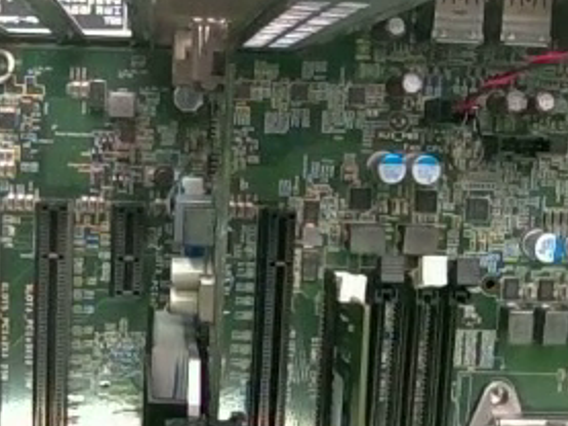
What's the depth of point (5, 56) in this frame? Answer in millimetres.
It's 211 mm away.
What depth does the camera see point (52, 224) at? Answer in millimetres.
It's 216 mm away.
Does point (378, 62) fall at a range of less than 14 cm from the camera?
no
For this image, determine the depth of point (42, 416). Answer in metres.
Roughly 0.222 m from the viewpoint.
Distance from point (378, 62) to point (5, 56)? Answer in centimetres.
Around 10.3 cm, point to point.
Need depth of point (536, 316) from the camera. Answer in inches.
About 9.5 in.
